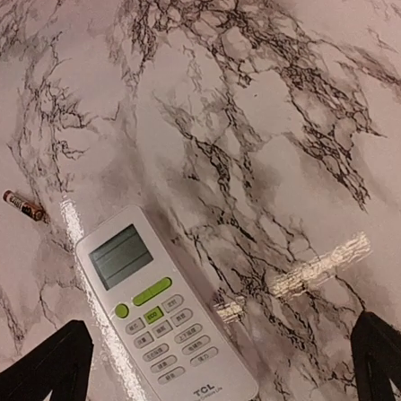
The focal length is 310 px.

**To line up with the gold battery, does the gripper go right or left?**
left

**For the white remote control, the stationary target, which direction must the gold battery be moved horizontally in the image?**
right

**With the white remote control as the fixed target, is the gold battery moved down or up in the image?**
down

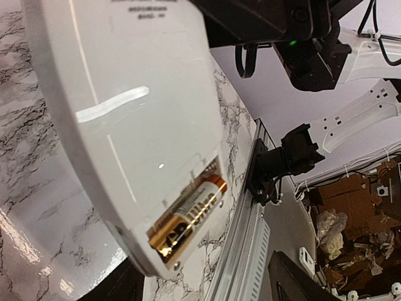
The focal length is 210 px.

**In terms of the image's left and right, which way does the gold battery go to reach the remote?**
left

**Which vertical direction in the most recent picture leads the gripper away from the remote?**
down

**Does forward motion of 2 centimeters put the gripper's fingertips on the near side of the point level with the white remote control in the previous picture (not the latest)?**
yes

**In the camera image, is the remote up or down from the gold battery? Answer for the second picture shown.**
up

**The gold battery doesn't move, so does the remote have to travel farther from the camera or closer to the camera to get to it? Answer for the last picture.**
farther

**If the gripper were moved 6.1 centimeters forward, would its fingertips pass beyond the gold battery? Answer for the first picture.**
no

